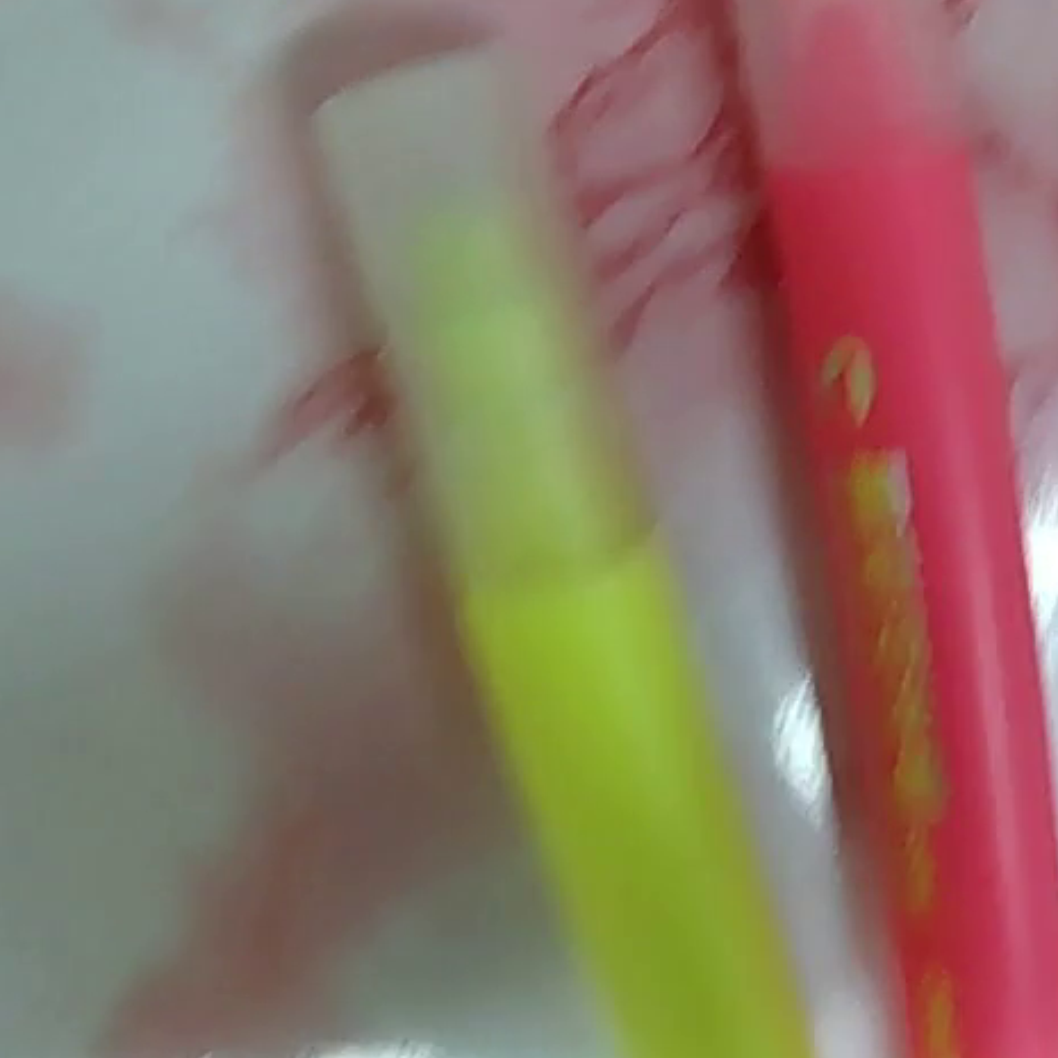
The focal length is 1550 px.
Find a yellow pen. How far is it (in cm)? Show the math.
Pixel: (635, 786)
Endpoints: (524, 820), (726, 756)
Size in the image = √((726 − 524)² + (820 − 756)²) = 212 px
Real size ≈ 1.6 cm
Depth = focal length × real size ÷ size in the image = 1550 × 1.6 ÷ 212 = 11.7 cm
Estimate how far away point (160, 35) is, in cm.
10.5
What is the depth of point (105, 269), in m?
0.106
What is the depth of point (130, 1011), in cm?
11.3
